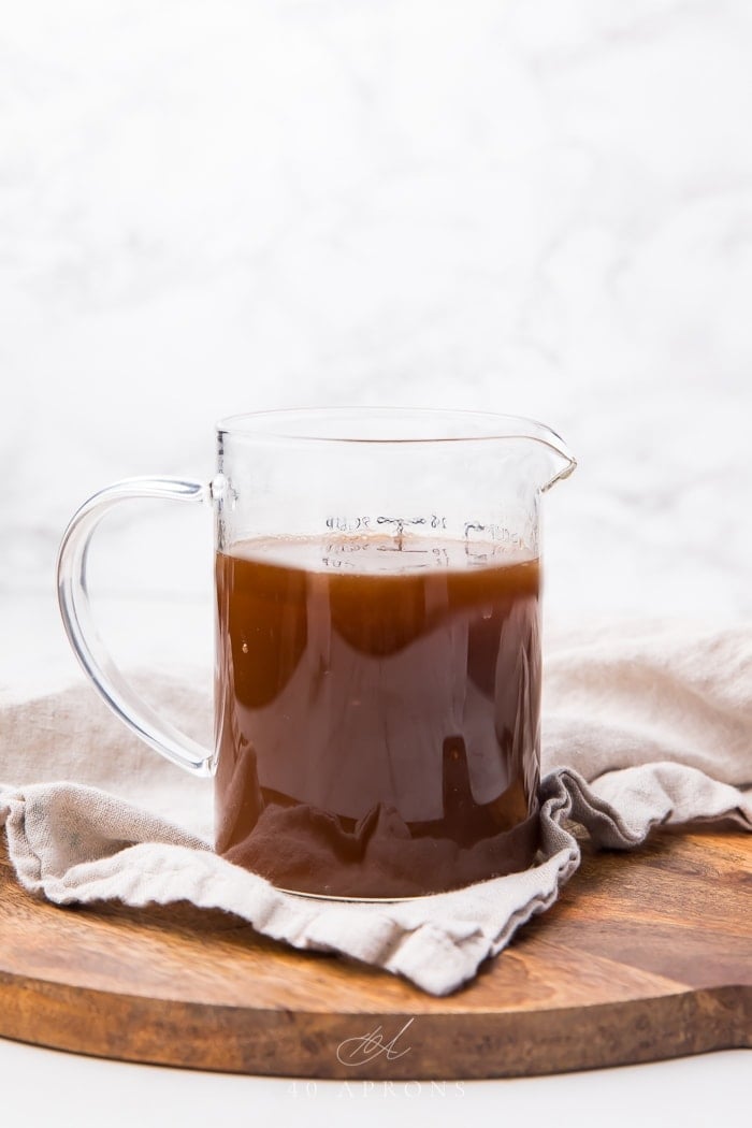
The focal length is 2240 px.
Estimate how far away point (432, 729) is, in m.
0.59
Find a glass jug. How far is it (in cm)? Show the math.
Position in the image: (360, 644)
Edges: (346, 408), (369, 896)
Size in the image = √((369 − 346)² + (896 − 408)²) = 489 px
Actual size ≈ 13.0 cm
Distance from the camera = focal length × actual size ÷ size in the image = 2240 × 13.0 ÷ 489 = 59.6 cm
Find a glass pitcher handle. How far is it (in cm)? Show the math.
Position in the image: (89, 632)
Edges: (100, 490), (173, 763)
Size in the image = √((173 − 100)² + (763 − 490)²) = 283 px
Actual size ≈ 8.1 cm
Distance from the camera = focal length × actual size ÷ size in the image = 2240 × 8.1 ÷ 283 = 64.1 cm
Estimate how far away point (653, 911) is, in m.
0.61
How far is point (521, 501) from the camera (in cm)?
61.5
